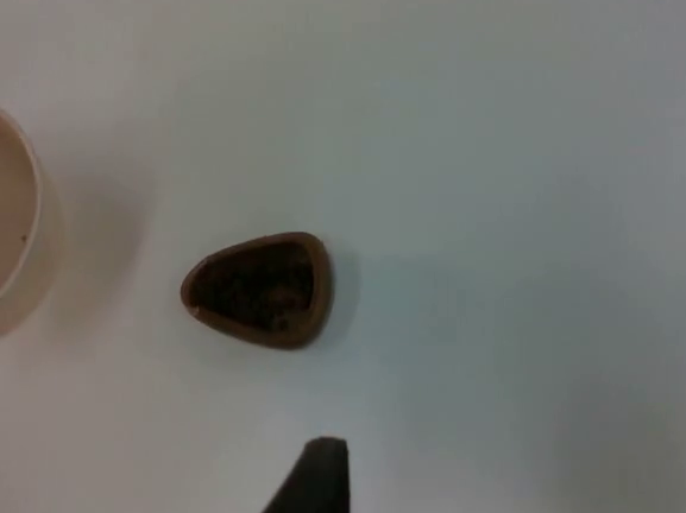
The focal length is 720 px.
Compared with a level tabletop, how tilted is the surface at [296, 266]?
47°
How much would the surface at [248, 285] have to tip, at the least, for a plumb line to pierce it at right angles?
22°
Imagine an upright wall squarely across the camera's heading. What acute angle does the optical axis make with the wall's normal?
62°
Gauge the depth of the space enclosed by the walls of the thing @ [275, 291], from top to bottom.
0.9in
